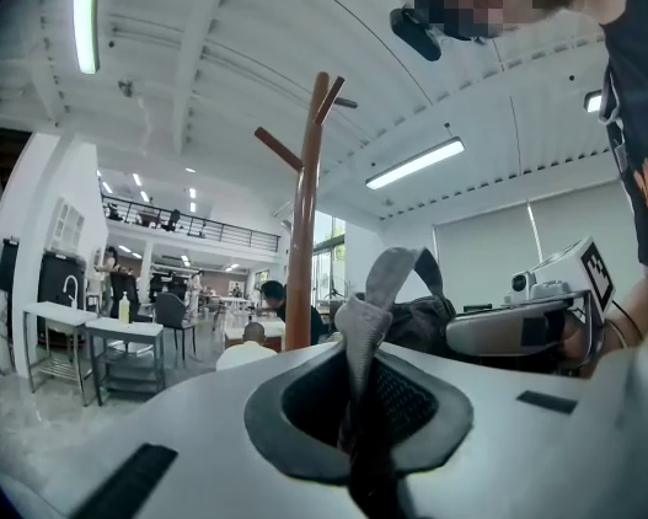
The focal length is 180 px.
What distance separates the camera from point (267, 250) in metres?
5.31

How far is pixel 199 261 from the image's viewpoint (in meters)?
4.92

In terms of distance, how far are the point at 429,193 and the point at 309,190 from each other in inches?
127.96

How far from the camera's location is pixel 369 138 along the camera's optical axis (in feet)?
5.89

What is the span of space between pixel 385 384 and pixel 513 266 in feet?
11.70

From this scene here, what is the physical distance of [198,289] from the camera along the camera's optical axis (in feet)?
14.37

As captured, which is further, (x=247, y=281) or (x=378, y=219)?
(x=247, y=281)

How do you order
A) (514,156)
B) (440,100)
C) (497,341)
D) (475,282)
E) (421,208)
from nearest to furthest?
1. (497,341)
2. (440,100)
3. (514,156)
4. (475,282)
5. (421,208)

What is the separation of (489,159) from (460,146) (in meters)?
1.01

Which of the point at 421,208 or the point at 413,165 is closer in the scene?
the point at 413,165

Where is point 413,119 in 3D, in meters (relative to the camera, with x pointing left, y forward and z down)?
(-0.836, 1.398, -1.372)

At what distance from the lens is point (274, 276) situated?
5.13 m

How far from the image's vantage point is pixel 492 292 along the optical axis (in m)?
2.32

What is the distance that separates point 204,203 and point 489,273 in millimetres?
6705

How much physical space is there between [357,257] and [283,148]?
418.1cm

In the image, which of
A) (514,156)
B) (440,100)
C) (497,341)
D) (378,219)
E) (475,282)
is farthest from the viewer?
(378,219)

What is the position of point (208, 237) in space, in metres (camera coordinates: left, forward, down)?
(3.246, 4.877, -0.569)

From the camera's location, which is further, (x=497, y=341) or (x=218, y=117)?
(x=218, y=117)

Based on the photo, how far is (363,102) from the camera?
1.36 metres

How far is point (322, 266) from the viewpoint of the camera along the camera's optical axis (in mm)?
5310

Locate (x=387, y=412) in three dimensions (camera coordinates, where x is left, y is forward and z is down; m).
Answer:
(-0.029, 0.074, 0.076)

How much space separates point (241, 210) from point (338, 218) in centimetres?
309.3

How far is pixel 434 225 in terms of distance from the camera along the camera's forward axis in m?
3.06
